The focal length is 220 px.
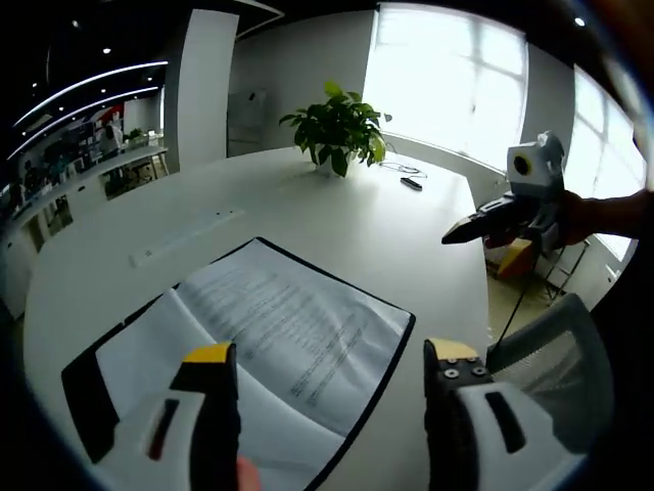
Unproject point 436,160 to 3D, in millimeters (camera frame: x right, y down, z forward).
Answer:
(1098, -875, 1900)

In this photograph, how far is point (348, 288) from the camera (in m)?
0.307

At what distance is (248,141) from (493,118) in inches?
130.72

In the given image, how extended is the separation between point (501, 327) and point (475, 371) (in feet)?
5.995

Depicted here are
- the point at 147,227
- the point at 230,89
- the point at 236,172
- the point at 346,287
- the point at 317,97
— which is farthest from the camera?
the point at 230,89

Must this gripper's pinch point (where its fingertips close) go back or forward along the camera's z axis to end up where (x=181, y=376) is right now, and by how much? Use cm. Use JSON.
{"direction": "back", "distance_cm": 5.6}

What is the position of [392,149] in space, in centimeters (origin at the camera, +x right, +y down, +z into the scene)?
(66.4, -100.7, 205.4)

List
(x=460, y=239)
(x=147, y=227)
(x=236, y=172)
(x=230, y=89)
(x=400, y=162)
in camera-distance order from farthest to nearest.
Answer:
(x=230, y=89)
(x=400, y=162)
(x=236, y=172)
(x=147, y=227)
(x=460, y=239)

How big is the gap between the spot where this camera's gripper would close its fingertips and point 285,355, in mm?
123

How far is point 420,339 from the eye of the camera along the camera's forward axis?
252mm

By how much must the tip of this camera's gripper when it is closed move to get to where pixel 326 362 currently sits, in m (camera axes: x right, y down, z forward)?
(-0.007, 0.068, 0.093)

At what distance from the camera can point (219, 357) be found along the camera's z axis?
0.080 m

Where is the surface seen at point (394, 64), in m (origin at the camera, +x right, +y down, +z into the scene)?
(0.709, -1.966, 1.657)

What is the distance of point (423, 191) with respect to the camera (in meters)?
0.806

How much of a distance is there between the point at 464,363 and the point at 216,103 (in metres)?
3.094

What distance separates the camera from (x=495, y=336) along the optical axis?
3.762 ft

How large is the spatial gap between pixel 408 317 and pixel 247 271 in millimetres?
246

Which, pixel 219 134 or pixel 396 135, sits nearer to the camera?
pixel 396 135

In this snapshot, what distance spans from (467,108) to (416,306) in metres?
2.325

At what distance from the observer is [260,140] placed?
9.334 ft

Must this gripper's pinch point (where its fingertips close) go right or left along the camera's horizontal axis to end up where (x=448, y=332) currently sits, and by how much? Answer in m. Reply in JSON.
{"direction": "right", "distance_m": 0.168}

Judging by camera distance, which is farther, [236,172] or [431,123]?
[431,123]

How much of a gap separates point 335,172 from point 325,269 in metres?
0.466

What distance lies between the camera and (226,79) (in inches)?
75.69

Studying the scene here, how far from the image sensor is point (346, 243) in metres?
0.424

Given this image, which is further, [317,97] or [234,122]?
[234,122]

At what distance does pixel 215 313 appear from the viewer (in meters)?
0.237
